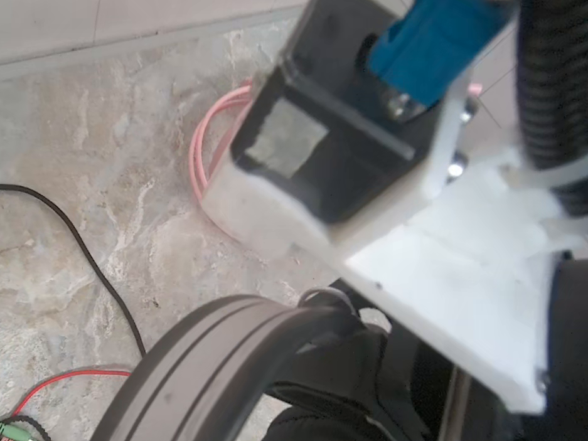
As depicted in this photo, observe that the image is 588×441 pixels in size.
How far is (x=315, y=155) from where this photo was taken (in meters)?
0.092

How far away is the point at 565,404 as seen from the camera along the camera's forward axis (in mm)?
117

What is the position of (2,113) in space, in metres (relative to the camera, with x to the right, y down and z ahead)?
(-0.287, -0.106, 0.378)

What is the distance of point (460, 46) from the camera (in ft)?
0.274

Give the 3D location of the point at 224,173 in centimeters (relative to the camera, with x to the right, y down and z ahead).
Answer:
(-1.5, -0.9, 9.5)

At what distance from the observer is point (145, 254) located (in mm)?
396

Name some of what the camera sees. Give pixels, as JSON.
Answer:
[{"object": "grey-and-white striped headband", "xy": [157, 419]}]

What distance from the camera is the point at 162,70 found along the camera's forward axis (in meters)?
0.526

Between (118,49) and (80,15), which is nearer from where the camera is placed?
(80,15)

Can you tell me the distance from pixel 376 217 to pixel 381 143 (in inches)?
0.52

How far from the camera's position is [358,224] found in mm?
97

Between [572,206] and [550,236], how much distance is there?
0.036 ft

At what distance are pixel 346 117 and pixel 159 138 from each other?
0.423m

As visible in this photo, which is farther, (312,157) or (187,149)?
(187,149)

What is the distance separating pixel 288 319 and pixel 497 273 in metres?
0.049

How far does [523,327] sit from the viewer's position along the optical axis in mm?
119

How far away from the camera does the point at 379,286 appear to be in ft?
0.341
